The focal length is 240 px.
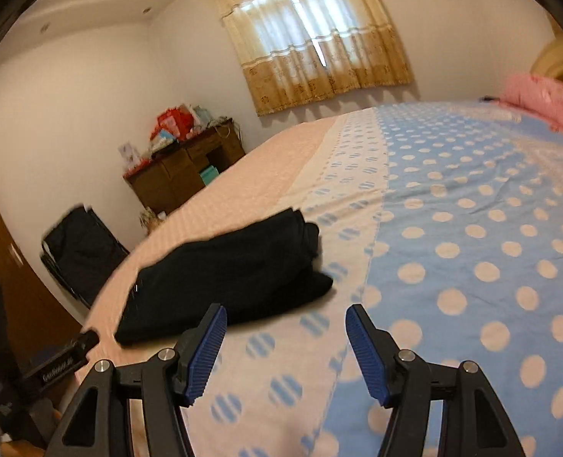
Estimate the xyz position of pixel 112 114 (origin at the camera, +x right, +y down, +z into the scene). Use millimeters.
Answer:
(-1592, -1117, 1607)

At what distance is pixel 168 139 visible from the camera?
1958 millimetres

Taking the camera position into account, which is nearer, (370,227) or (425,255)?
(425,255)

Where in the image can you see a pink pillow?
(542, 94)

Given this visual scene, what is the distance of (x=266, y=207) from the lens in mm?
474

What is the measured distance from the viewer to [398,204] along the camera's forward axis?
32.9cm

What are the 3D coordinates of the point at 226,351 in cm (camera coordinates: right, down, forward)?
(-5.7, 12.6, 21.6)

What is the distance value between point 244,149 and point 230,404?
104.14 inches

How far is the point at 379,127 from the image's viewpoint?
0.761 m

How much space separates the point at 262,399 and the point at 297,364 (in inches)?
1.81

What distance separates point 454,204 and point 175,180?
1.856 metres

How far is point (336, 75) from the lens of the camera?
1760mm

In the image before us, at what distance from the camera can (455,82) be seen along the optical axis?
4.454 feet

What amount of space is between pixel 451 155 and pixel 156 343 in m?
0.643

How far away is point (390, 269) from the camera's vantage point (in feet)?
0.775

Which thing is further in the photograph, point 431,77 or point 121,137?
point 121,137

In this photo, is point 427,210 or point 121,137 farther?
point 121,137

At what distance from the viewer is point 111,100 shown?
158.3 centimetres
